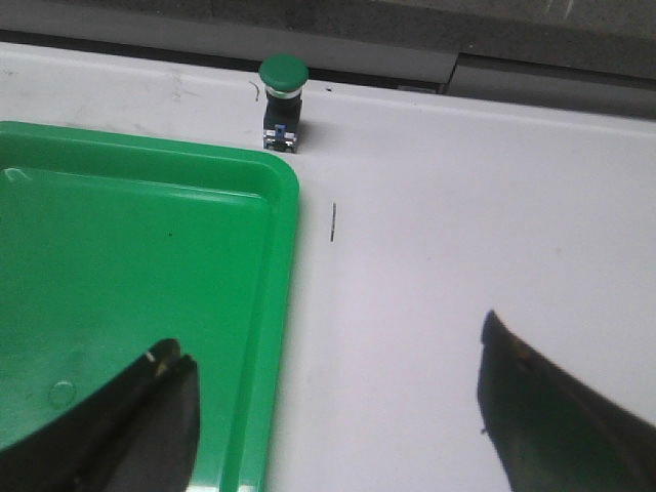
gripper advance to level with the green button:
12.3 inches
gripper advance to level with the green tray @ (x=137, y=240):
10.0 inches
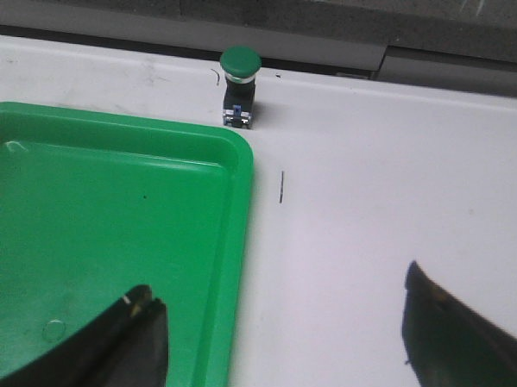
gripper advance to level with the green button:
12.3 inches
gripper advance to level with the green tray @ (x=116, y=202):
10.0 inches
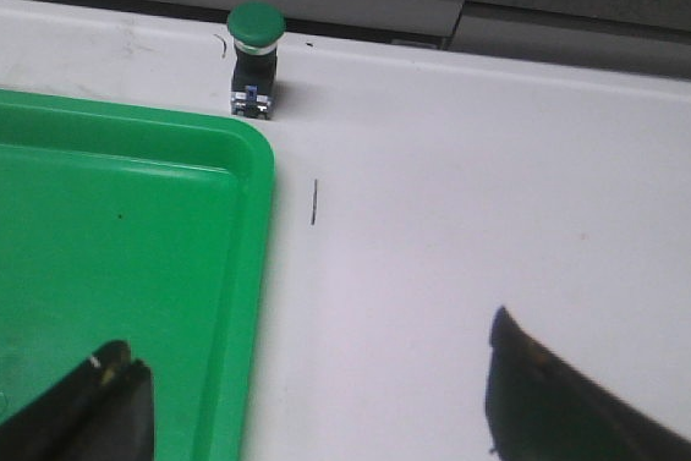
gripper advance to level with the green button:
12.3 inches
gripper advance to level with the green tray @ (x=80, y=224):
10.0 inches
